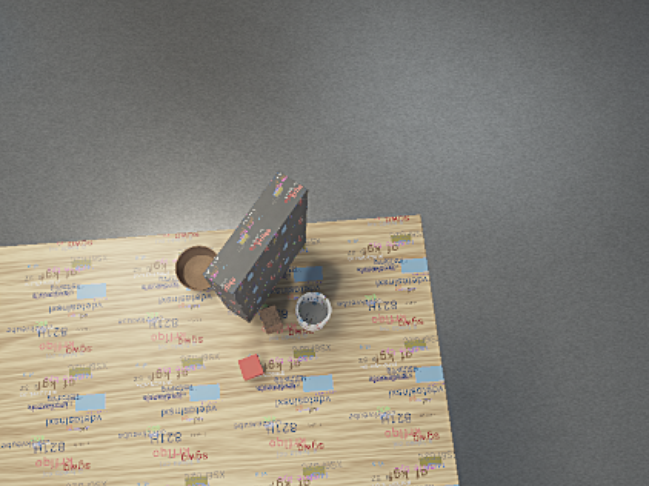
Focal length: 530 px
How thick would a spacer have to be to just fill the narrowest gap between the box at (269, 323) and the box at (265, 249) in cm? 1.2 centimeters.
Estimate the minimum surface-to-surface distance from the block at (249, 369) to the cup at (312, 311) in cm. 8.9 centimeters.
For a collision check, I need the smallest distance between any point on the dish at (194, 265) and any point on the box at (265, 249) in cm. 3.5 centimeters.
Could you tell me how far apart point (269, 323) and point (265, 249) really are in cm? 18.3 centimeters.
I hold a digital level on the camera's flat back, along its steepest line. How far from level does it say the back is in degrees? 18°.
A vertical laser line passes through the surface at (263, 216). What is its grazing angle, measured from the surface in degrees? 90°.
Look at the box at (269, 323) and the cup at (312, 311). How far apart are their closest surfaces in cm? 2.7 centimeters.
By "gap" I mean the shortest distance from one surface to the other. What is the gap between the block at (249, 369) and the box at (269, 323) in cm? 3.9 centimeters.
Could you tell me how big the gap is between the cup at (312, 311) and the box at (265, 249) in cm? 5.5 centimeters.
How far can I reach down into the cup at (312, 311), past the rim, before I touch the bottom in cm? 5.3 centimeters.
